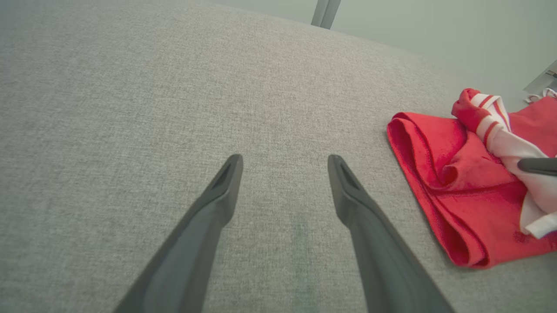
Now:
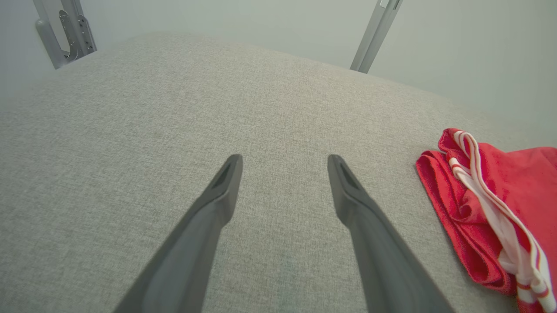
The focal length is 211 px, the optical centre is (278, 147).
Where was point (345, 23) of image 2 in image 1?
out of view
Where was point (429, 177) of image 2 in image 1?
[401, 144]
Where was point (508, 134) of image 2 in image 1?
[474, 87]
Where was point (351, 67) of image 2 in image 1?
[312, 22]
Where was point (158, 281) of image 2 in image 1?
on the gripper
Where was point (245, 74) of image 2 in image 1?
[170, 31]
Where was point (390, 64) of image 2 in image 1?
[352, 20]
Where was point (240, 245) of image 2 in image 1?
hidden
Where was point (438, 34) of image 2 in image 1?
out of view
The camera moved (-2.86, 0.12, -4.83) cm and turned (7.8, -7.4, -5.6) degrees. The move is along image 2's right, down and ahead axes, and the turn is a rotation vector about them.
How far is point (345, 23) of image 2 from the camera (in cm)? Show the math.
Match in image 1: out of view, so can't triangulate
Estimated depth ≈ 65.5 cm
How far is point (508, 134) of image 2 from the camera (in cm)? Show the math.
Match in image 1: (474, 87)
Lens distortion: too large to triangulate
Estimated depth ≈ 35.2 cm
